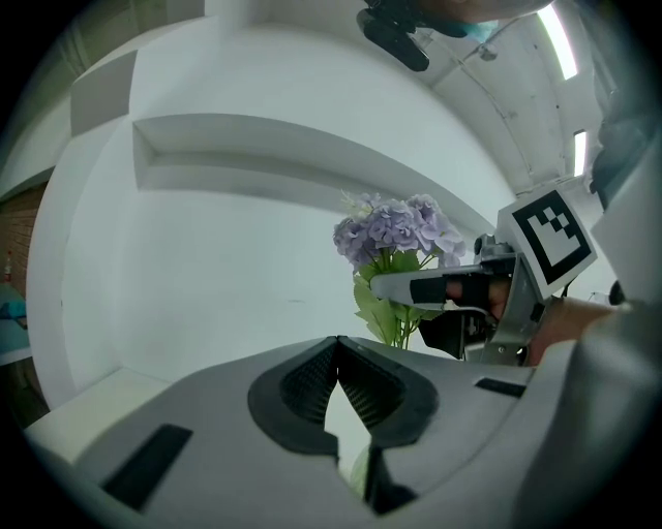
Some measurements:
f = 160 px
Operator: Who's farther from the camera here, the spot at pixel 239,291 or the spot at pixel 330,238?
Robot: the spot at pixel 330,238
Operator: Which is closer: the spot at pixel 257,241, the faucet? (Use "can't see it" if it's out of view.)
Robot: can't see it
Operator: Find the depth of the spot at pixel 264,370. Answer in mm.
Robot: roughly 61 millimetres
